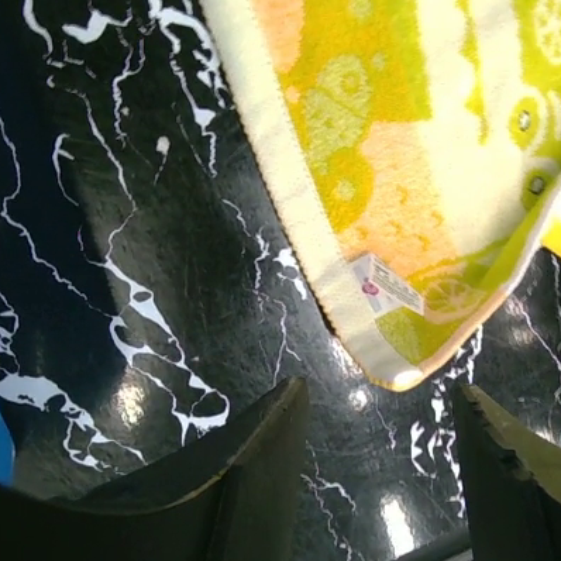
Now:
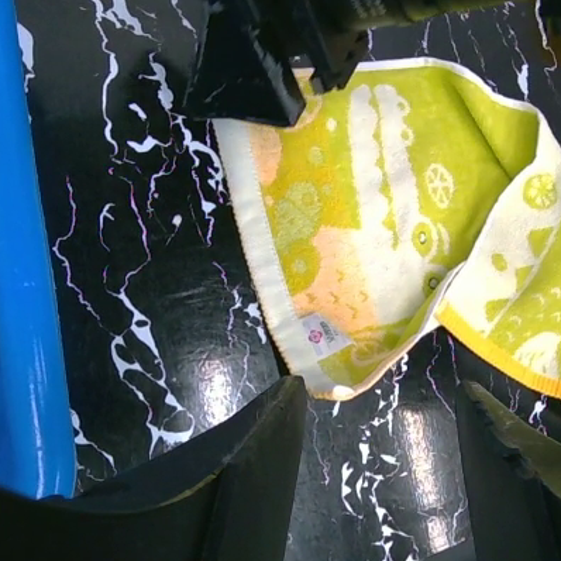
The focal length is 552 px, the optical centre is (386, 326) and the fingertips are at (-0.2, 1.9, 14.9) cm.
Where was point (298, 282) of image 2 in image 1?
[343, 213]
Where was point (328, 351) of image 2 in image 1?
[388, 305]
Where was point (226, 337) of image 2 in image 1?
[254, 298]
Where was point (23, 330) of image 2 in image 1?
out of view
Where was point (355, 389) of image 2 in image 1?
[421, 368]
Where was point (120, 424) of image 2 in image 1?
[141, 416]
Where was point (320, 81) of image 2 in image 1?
out of view
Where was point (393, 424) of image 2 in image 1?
[475, 374]
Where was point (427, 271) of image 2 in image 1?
[529, 169]
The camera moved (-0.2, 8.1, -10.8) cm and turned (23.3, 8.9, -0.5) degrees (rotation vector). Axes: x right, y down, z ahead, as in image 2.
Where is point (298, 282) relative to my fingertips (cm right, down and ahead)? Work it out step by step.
In image 1: (343, 213)
Lens distortion: small
With the camera's turn undone = (343, 213) rotated by (-23.3, -8.9, 0.5) degrees = (254, 440)
Parallax in y = 440 - 282 = 158 px
Pixels from centre = 440 - 326 = 114 px
Depth = (focal length × move down - pixels from centre × move ahead) / parallax = (552 × 8.1 - 114 × (-10.8)) / 158 = (4471.2 - (-1231.2)) / 158 = 5702.4 / 158 = 36.1 cm
Right of the camera = (x - centre x) × depth / focal length = (298 - 386) × 36.1 / 552 = -5.8 cm
Down from the camera = (y - centre y) × depth / focal length = (282 - 326) × 36.1 / 552 = -2.9 cm
Offset = (right, down, depth) - fingertips = (-5.8, -2.9, 36.1) - (-0.2, 1.9, 14.9) = (-5.6, -4.8, 21.2) cm
Between the fingers? no
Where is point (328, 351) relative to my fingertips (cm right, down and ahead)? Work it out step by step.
In image 1: (388, 305)
Lens distortion: small
With the camera's turn undone = (388, 305) rotated by (-23.3, -8.9, 0.5) degrees = (297, 541)
Parallax in y = 541 - 351 = 190 px
Pixels from centre = 541 - 326 = 215 px
Depth = (focal length × move down - pixels from centre × move ahead) / parallax = (552 × 8.1 - 215 × (-10.8)) / 190 = (4471.2 - (-2322)) / 190 = 6793.2 / 190 = 35.8 cm
Right of the camera = (x - centre x) × depth / focal length = (328 - 386) × 35.8 / 552 = -3.8 cm
Down from the camera = (y - centre y) × depth / focal length = (351 - 326) × 35.8 / 552 = 1.6 cm
Offset = (right, down, depth) - fingertips = (-3.8, 1.6, 35.8) - (-0.2, 1.9, 14.9) = (-3.6, -0.3, 20.9) cm
Between the fingers? no
